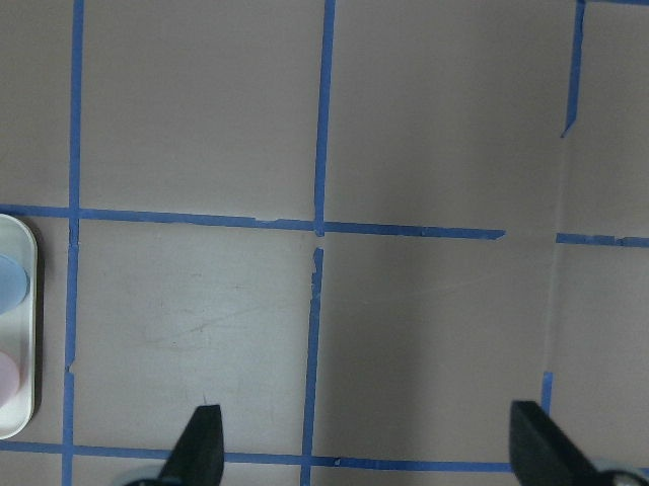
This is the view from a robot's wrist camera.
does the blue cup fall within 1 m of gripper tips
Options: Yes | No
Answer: Yes
